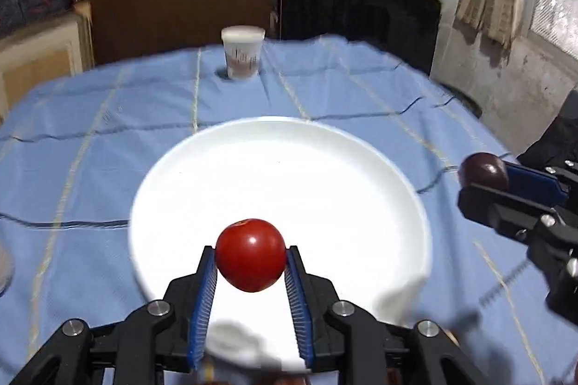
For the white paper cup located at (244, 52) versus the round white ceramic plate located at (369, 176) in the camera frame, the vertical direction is up.
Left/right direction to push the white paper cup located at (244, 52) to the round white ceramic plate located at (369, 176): right.
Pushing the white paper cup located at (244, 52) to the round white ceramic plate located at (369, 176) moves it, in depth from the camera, closer
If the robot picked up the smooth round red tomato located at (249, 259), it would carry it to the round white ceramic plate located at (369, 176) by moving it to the right in the frame.
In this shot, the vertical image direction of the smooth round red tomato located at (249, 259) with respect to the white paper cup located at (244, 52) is down.
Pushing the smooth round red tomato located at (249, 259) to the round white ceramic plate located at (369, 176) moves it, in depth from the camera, farther
